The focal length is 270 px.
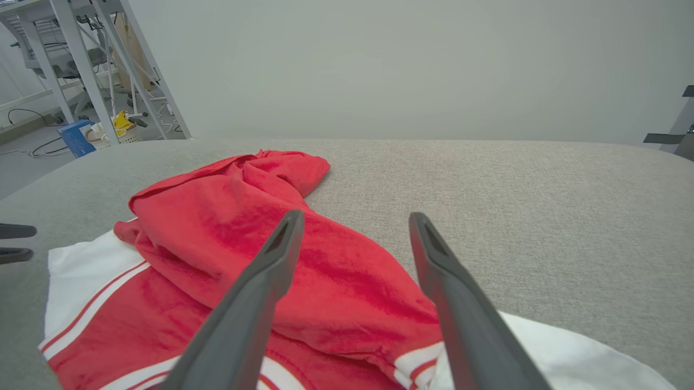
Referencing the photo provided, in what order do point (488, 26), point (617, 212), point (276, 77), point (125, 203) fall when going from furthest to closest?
1. point (276, 77)
2. point (488, 26)
3. point (125, 203)
4. point (617, 212)

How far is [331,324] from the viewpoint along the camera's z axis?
15.4 centimetres

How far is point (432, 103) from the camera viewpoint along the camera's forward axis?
1.875 ft

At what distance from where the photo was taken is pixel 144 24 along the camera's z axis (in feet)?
2.123

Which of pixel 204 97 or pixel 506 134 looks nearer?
pixel 506 134

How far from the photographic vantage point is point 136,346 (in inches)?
6.91

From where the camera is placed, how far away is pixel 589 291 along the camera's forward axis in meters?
0.178

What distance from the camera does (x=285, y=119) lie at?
0.703 meters

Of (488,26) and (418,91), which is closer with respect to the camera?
(488,26)

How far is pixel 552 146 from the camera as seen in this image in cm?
36.3

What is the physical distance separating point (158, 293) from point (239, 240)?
7.4cm

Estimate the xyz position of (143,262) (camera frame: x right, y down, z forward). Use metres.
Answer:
(-0.183, 0.061, 0.235)

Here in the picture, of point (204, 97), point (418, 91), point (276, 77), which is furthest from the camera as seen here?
point (204, 97)

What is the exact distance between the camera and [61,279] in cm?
24.3

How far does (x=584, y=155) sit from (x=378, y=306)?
0.355 m

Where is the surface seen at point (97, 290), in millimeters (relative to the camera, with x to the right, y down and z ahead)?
(-209, 81, 216)

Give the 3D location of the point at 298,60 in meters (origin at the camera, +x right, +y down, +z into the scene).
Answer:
(-0.107, -0.302, 0.595)

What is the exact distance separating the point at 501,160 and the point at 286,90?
1.687ft

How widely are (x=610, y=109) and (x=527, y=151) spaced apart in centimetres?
31.0

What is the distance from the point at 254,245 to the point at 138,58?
303.9 cm

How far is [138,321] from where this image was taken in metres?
0.188

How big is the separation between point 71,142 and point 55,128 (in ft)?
4.172
